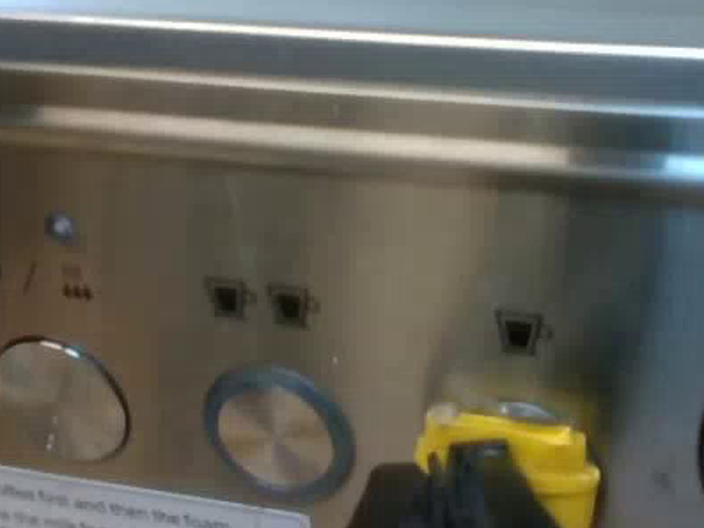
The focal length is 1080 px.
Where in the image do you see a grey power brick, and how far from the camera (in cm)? Not in view.
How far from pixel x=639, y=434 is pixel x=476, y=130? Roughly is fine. 4 cm.
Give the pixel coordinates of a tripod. No tripod in this image.
